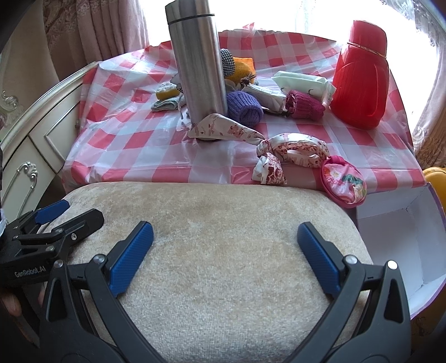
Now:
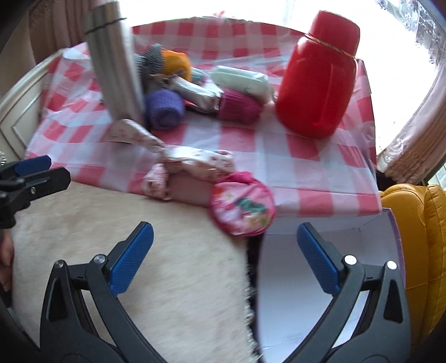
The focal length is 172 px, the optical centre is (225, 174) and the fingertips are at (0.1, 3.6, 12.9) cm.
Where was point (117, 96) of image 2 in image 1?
[204, 92]
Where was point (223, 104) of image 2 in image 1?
[296, 104]
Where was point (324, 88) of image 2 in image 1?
[372, 86]
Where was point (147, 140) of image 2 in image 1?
[248, 133]
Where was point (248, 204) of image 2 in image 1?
[352, 178]
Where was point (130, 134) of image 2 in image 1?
[222, 129]
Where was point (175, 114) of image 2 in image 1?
[258, 112]
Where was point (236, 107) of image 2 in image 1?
[307, 105]
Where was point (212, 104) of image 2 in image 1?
[281, 105]
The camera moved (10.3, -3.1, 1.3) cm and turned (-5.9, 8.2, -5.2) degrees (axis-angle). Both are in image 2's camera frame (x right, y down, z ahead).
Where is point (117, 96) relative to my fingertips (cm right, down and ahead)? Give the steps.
Match in image 1: (204, 92)
Lens distortion: too large to triangulate
Depth by eye ≈ 17.9 cm
Right of the camera ≈ -14.4 cm
Down from the camera ≈ -10.4 cm
Offset = (right, down, depth) − fingertips = (-14.4, -10.4, 17.9) − (0.1, 3.6, 12.9) = (-14.5, -14.0, 5.0) cm
Between the fingers? no
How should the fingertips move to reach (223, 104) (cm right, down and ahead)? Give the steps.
Match in image 1: (296, 104)
Lens distortion: too large to triangulate
Depth by eye ≈ 25.8 cm
Right of the camera ≈ -0.3 cm
Down from the camera ≈ -11.0 cm
Offset = (right, down, depth) − fingertips = (-0.3, -11.0, 25.8) − (0.1, 3.6, 12.9) = (-0.4, -14.6, 12.9) cm
Between the fingers? no
